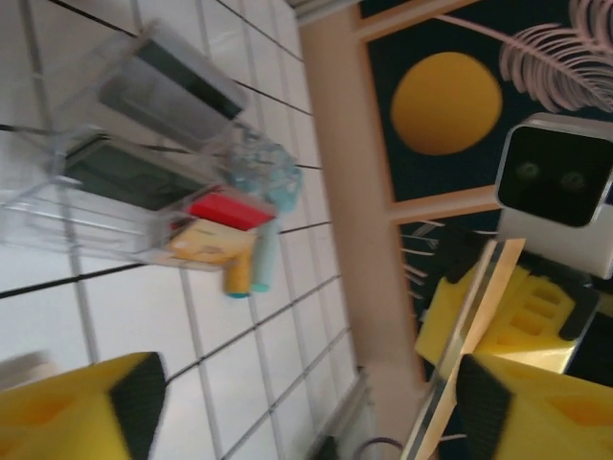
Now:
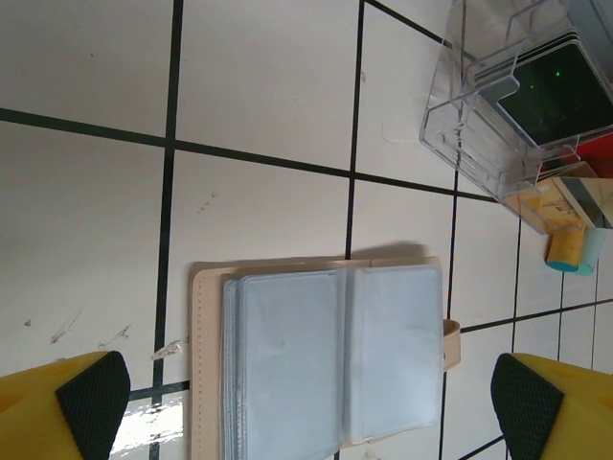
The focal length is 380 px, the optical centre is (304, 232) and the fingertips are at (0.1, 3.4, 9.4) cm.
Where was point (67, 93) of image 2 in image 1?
out of view
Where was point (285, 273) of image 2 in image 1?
out of view
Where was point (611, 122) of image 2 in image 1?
[201, 186]
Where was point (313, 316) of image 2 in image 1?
out of view
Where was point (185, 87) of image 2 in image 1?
out of view
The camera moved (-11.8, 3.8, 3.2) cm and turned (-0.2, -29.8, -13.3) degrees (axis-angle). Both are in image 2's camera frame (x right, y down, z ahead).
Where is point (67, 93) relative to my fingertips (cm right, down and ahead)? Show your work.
Match in image 1: out of view, so can't triangulate
Depth by eye ≈ 13.1 cm
Right of the camera = (x - centre x) · depth / focal length = (67 - 304) · 13.1 / 380 = -8.2 cm
Down from the camera = (y - centre y) · depth / focal length = (93 - 232) · 13.1 / 380 = -4.8 cm
Offset = (right, down, depth) - fingertips = (-8.2, -4.8, 13.1) - (0.1, 3.4, 9.4) = (-8.3, -8.2, 3.7) cm
Would the fingertips close on that exact spot? no
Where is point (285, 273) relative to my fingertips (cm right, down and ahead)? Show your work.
Match in image 1: out of view, so can't triangulate
Depth by eye ≈ 17.9 cm
Right of the camera = (x - centre x) · depth / focal length = (285 - 304) · 17.9 / 380 = -0.9 cm
Down from the camera = (y - centre y) · depth / focal length = (273 - 232) · 17.9 / 380 = 1.9 cm
Offset = (right, down, depth) - fingertips = (-0.9, 1.9, 17.9) - (0.1, 3.4, 9.4) = (-1.0, -1.5, 8.5) cm
Would the fingertips close on that exact spot? no
